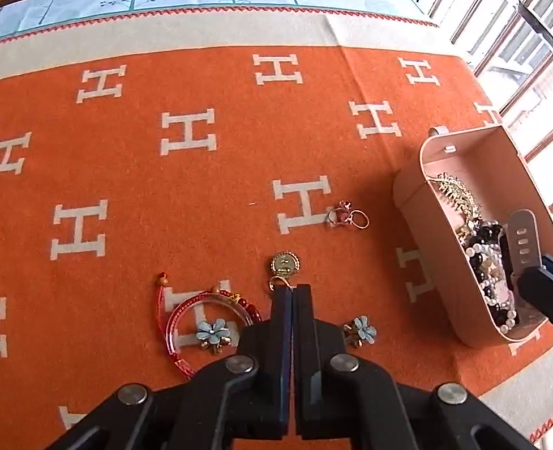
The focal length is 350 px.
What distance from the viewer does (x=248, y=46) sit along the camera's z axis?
0.33 meters

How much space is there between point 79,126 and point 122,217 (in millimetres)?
104

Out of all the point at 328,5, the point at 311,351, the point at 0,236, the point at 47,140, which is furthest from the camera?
the point at 328,5

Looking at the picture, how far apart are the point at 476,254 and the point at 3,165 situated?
16.53 inches

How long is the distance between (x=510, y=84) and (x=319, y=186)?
2.276 ft

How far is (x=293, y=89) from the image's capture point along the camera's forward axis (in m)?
0.31

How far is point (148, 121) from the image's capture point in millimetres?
276

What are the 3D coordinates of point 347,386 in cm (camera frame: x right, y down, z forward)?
(1.6, 3.8, 7.4)

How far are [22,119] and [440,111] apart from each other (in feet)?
1.43

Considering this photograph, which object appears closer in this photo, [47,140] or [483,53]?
[47,140]

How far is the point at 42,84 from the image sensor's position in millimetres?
274

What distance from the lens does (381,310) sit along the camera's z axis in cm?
24.3

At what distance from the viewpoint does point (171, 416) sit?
6.8cm

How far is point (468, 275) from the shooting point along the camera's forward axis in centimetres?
21.6

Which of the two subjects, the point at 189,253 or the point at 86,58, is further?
the point at 86,58

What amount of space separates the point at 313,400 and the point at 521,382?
0.926 ft

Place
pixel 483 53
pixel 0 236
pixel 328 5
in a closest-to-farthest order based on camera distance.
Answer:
pixel 0 236
pixel 328 5
pixel 483 53

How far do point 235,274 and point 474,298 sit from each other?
6.69 inches

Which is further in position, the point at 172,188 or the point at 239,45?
the point at 239,45

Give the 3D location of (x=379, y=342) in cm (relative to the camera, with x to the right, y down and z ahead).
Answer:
(7.3, 8.6, 23.3)

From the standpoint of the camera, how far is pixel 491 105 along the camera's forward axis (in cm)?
37.0

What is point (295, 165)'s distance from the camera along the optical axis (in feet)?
0.92

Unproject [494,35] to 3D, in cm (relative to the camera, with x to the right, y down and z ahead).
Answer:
(53.3, -45.3, 63.2)
